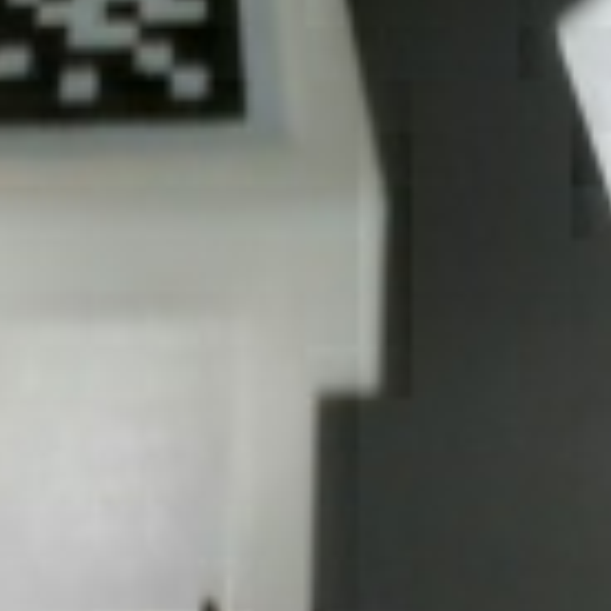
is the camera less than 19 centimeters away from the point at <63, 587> yes
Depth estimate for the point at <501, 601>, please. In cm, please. 16.1 centimeters
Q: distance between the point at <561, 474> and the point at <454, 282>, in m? 0.023 meters
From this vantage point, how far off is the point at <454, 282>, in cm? 14.8 centimeters
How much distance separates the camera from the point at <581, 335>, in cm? 15.0 centimeters
